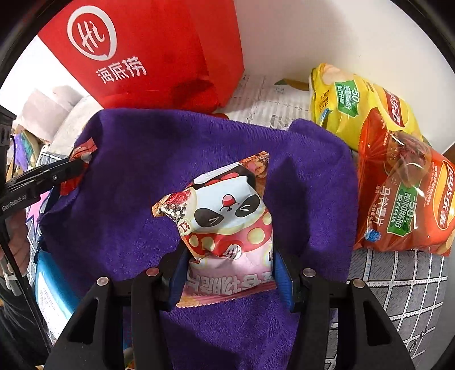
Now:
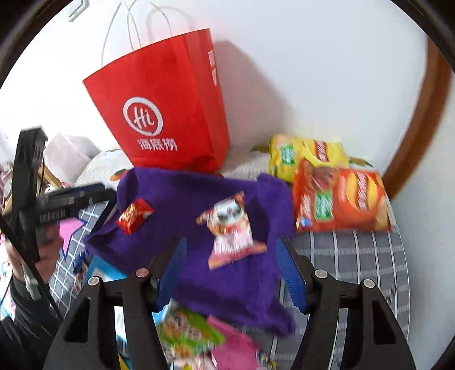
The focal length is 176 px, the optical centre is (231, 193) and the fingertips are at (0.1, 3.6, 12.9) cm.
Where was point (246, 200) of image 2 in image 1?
[269, 168]
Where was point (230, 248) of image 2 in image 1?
[220, 287]
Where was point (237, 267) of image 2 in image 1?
[234, 313]
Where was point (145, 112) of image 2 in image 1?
[90, 25]
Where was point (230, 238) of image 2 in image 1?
[224, 263]
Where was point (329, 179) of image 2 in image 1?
[420, 162]
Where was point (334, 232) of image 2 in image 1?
[397, 254]
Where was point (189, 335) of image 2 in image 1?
out of view
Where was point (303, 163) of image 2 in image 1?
[377, 117]
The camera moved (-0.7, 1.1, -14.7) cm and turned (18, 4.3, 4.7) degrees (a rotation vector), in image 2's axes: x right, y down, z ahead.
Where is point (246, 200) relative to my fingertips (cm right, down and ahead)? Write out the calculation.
In image 1: (269, 168)
Lens distortion: small
Corrected for the turn = (269, 168) rotated by (-18, -4.3, -4.7) degrees = (255, 221)
Parallax in y = 221 - 200 = 21 px
Pixels from centre = 221 - 193 = 28 px
Depth = (focal length * move down - pixels from centre * move ahead) / parallax = (176 * 1.1 - 28 * (-14.7)) / 21 = (193.6 - (-411.6)) / 21 = 605.2 / 21 = 28.8 cm
Right of the camera = (x - centre x) * depth / focal length = (246 - 231) * 28.8 / 176 = 2.5 cm
Down from the camera = (y - centre y) * depth / focal length = (200 - 193) * 28.8 / 176 = 1.1 cm
From the fingertips = (right, down, depth) - fingertips = (2.5, 1.1, 28.8) - (0.1, 3.6, 12.9) = (2.4, -2.5, 15.9) cm
Would closing now pinch that exact spot? no
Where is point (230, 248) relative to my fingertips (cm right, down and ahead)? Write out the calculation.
In image 1: (220, 287)
Lens distortion: large, but it has little effect on this depth
Corrected for the turn = (220, 287) rotated by (-18, -4.3, -4.7) degrees = (214, 378)
Parallax in y = 378 - 248 = 130 px
Pixels from centre = 378 - 193 = 185 px
Depth = (focal length * move down - pixels from centre * move ahead) / parallax = (176 * 1.1 - 185 * (-14.7)) / 130 = (193.6 - (-2719.5)) / 130 = 2913.1 / 130 = 22.4 cm
Right of the camera ~ -0.1 cm
Down from the camera ~ 7.2 cm
From the fingertips = (right, down, depth) - fingertips = (-0.1, 7.2, 22.4) - (0.1, 3.6, 12.9) = (-0.2, 3.6, 9.5) cm
Would closing now pinch that exact spot? no
